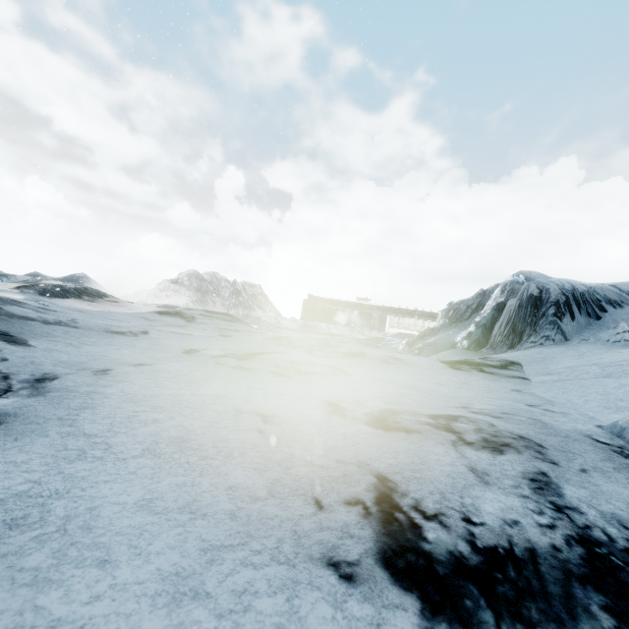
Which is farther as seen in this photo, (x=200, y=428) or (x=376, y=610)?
(x=200, y=428)

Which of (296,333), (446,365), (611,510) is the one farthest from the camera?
(296,333)

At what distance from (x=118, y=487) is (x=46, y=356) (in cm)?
241

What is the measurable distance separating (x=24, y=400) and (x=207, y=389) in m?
1.18

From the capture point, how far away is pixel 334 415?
7.54 feet

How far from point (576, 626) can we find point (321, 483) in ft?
2.89

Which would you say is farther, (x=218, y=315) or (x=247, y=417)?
(x=218, y=315)

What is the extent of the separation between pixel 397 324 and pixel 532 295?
38.1 m

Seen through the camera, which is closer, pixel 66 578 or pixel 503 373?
pixel 66 578

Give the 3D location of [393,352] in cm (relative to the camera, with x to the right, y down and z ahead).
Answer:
(197, 94, 784)

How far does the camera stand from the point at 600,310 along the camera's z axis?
9.41 m

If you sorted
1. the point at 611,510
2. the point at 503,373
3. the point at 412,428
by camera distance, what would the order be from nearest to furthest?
1. the point at 611,510
2. the point at 412,428
3. the point at 503,373

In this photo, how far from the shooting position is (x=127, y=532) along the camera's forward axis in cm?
100

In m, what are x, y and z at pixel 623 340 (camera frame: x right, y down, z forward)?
(7.26, 0.61, 7.39)

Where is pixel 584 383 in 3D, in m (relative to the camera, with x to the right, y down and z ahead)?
(4.17, 1.07, 4.86)

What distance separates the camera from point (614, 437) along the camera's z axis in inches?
102

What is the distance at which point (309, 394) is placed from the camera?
9.59 feet

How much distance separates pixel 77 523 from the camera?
1.01 metres

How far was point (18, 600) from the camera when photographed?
2.47ft

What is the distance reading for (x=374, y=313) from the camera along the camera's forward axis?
161ft

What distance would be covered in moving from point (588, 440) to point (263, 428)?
2464 millimetres

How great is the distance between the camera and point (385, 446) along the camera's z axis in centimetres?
180

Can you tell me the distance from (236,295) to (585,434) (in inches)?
1579
